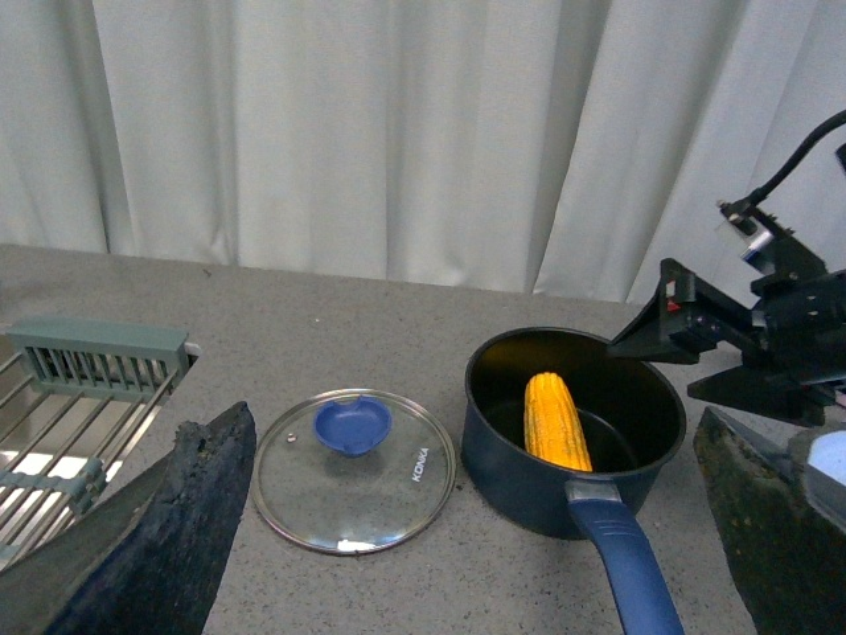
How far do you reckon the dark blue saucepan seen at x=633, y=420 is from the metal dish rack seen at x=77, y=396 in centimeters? 61.1
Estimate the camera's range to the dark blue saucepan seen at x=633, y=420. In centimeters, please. 46.8
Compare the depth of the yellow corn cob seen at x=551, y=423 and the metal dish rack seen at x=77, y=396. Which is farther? metal dish rack
